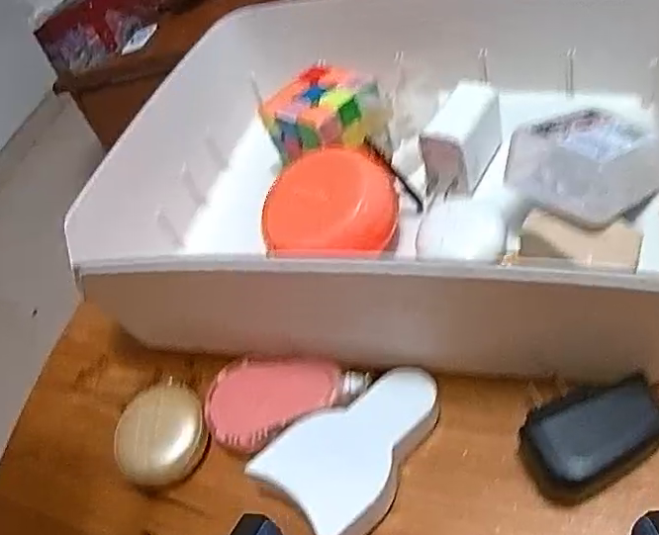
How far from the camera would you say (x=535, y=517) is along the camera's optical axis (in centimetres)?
21.8

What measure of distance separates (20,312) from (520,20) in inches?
62.46

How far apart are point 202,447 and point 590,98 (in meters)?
0.32

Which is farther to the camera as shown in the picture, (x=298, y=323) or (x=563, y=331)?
(x=298, y=323)

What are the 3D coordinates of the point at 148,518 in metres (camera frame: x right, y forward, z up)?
(-0.094, 0.274, -0.118)

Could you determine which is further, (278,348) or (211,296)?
(278,348)

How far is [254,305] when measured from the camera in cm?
26.4

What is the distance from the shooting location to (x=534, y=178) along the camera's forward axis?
285mm

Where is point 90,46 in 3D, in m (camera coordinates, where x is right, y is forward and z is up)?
(-0.530, 1.193, 0.482)

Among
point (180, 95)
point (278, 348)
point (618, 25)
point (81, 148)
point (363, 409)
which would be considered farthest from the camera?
point (81, 148)

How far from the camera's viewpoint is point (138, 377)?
1.101ft

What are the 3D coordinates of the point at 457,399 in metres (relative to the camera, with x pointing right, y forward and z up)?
(0.057, 0.265, -0.059)

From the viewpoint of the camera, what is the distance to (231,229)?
1.279 feet

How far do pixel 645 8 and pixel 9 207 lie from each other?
7.126 ft

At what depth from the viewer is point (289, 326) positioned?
0.27 metres

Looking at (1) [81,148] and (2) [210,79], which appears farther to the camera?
(1) [81,148]

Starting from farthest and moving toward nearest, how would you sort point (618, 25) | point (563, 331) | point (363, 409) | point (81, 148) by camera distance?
point (81, 148)
point (618, 25)
point (363, 409)
point (563, 331)

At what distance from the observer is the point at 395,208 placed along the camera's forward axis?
0.31 m

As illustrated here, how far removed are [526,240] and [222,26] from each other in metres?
0.27

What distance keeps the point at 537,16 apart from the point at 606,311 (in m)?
0.24

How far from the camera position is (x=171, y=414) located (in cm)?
29.1

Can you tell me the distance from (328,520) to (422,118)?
28.2cm

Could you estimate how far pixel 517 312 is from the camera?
0.701 feet
